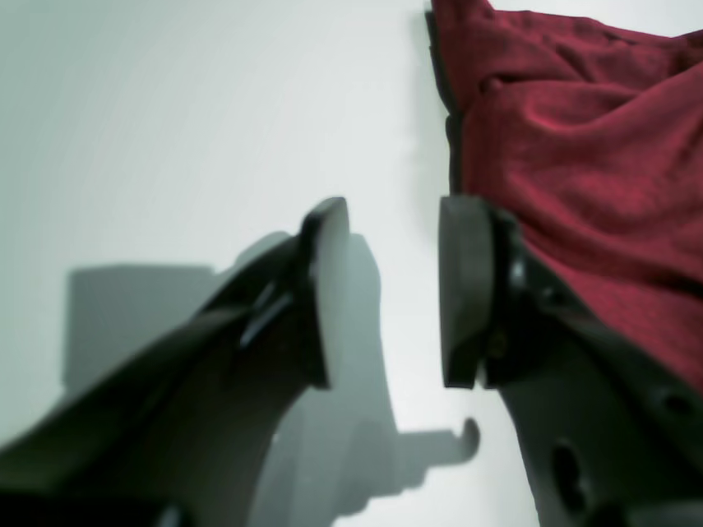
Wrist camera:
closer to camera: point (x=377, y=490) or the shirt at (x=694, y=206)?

point (x=377, y=490)

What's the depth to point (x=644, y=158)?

171mm

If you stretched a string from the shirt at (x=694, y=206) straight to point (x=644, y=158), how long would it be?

29mm

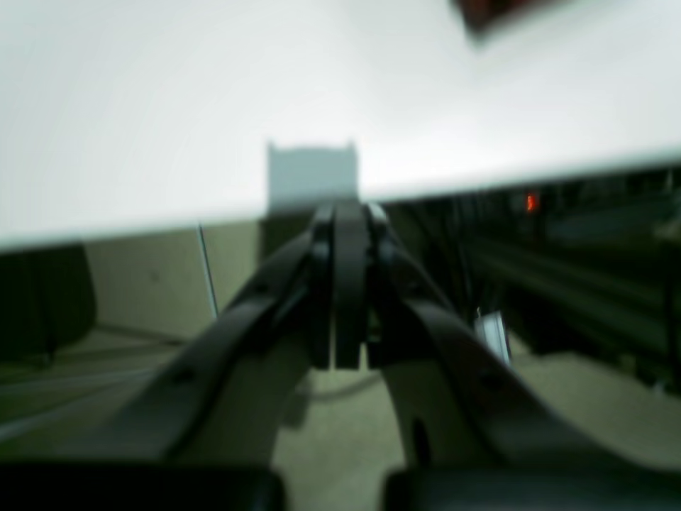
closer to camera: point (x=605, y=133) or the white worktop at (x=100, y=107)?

point (x=605, y=133)

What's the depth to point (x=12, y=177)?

172mm

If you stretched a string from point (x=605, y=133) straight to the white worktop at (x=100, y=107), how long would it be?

195mm

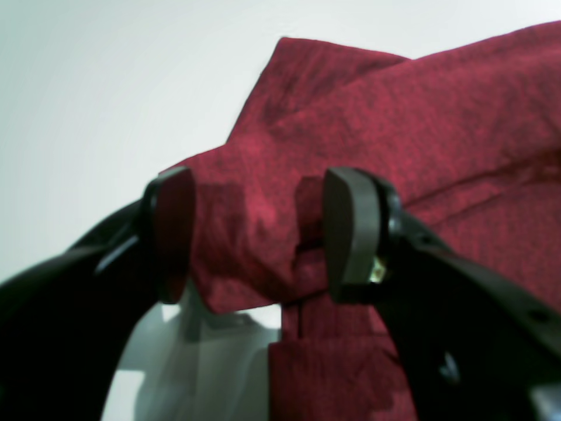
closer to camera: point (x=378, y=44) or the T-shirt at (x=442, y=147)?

the T-shirt at (x=442, y=147)

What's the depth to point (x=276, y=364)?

122mm

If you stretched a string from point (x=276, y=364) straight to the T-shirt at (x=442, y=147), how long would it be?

105mm

